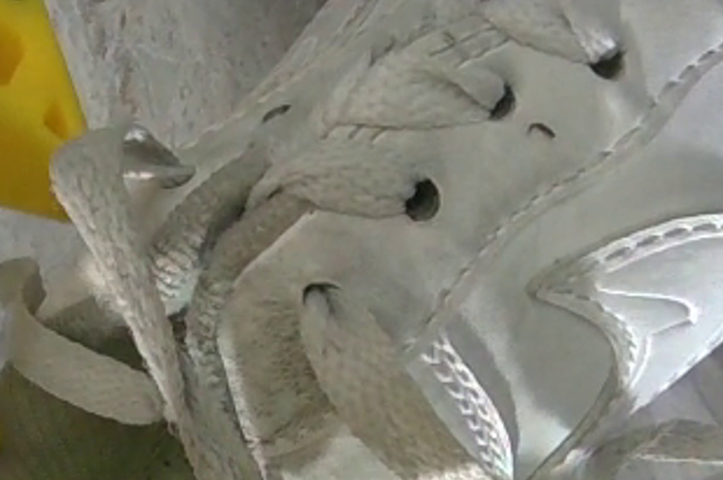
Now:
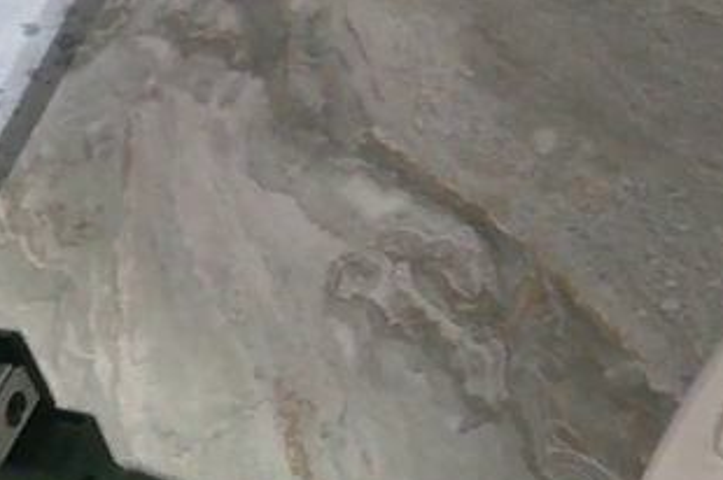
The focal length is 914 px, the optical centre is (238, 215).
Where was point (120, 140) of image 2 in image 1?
out of view
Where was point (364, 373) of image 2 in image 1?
out of view
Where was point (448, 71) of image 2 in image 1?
out of view
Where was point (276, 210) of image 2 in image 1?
out of view
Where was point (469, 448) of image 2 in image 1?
out of view
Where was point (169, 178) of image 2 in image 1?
out of view
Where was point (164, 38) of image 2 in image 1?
out of view
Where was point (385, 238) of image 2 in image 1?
out of view
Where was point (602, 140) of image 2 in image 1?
out of view
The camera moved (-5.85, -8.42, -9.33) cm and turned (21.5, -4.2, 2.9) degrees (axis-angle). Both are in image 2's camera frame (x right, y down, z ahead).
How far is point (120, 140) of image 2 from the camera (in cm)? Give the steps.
In image 1: out of view, so can't triangulate
Depth ≈ 55.4 cm
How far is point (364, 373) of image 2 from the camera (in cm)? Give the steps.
In image 1: out of view, so can't triangulate
Depth ≈ 37.8 cm
